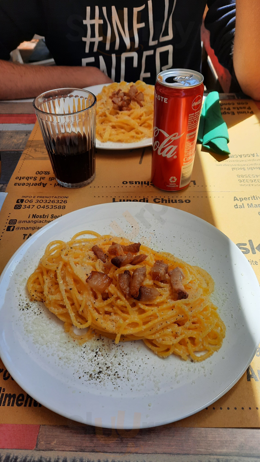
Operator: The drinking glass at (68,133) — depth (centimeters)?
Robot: 44.7 cm.
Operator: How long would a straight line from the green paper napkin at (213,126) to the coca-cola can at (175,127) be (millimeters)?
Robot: 164 mm.
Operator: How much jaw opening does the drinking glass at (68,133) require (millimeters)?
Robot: 67 mm.
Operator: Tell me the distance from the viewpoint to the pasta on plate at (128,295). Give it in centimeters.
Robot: 32.9 cm.
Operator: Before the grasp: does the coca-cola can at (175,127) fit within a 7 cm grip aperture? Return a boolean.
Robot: True
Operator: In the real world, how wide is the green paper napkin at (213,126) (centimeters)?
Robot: 4.2 cm.
